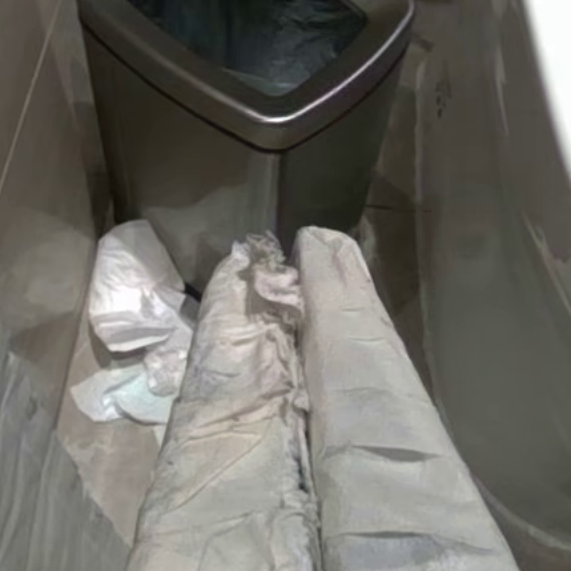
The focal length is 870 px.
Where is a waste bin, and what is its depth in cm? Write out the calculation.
Pixel: (244, 23)
Endpoints: (96, 107), (403, 50)
Size in the image = √((403 - 96)² + (107 - 50)²) = 312 px
Real size ≈ 24.4 cm
Distance = focal length · real size / size in the image = 870 · 24.4 / 312 = 68.0 cm
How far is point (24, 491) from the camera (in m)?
0.367
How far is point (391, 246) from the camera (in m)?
0.886
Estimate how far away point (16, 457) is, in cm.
35.5
